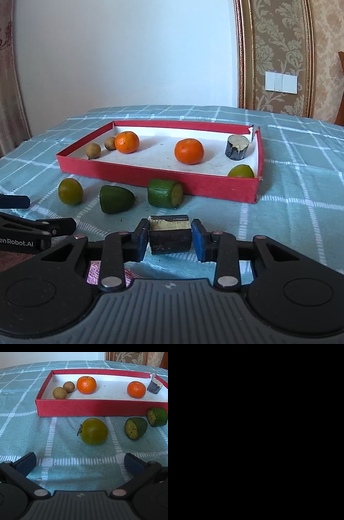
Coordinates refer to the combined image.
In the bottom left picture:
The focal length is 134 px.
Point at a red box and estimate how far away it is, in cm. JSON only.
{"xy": [102, 410], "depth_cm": 22.0}
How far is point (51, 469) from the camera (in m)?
0.144
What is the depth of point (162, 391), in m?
0.326
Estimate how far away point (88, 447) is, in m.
0.173
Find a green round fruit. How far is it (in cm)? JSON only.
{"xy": [94, 431], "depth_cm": 16.0}
